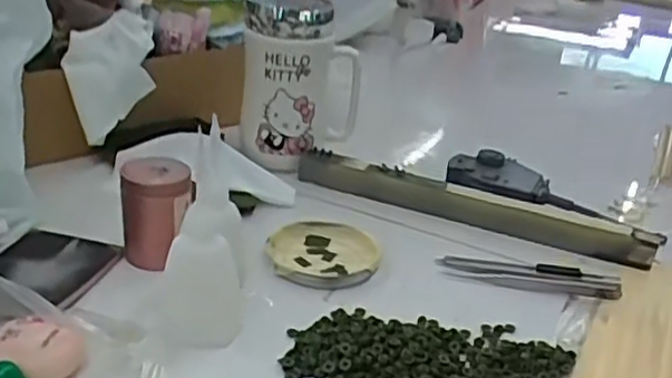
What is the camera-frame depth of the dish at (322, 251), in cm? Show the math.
Edges: (265, 250), (380, 260)
Physical span across the view ≈ 8.4 cm
Span in the image = sqrt((380 - 265)^2 + (260 - 250)^2) = 115 px
Focal length ≈ 730 px
Depth = focal length * physical span / span in the image = 730 * 8.4 / 115 = 53.3 cm
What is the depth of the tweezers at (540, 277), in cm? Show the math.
Edges: (438, 258), (622, 290)
Physical span across the view ≈ 13.8 cm
Span in the image = sqrt((622 - 438)^2 + (290 - 258)^2) = 187 px
Depth = focal length * physical span / span in the image = 730 * 13.8 / 187 = 53.9 cm
